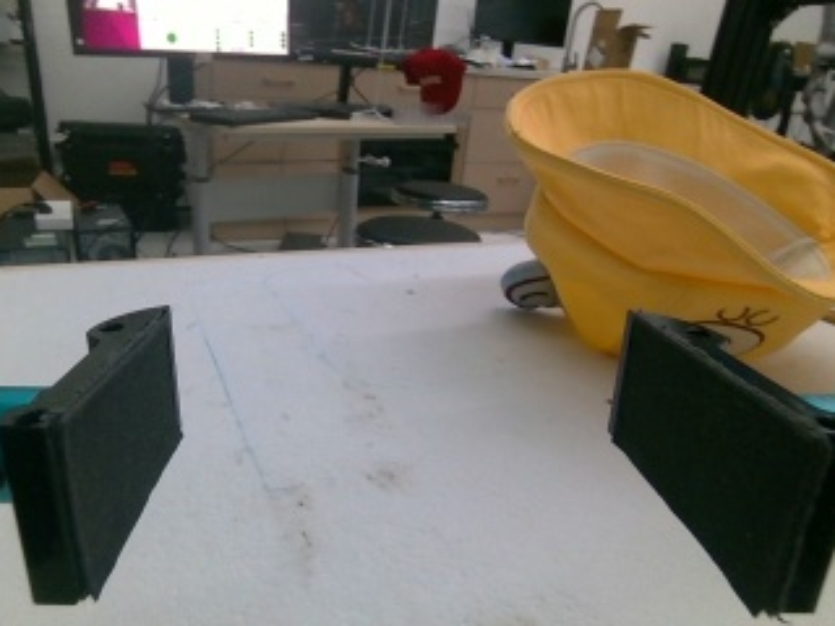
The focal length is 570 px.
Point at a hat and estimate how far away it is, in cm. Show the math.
Position in the image: (434, 69)
Endpoints: (419, 49), (455, 101)
Size in pixels = √((455 − 419)² + (101 − 49)²) = 63 px
Real size ≈ 18.6 cm
Depth = focal length × real size ÷ size in pixels = 570 × 18.6 ÷ 63 = 168.3 cm
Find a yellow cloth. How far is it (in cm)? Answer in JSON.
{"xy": [637, 251], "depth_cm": 25.2}
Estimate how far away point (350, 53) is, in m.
1.844
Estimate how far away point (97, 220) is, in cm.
164.2
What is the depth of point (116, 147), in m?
2.435
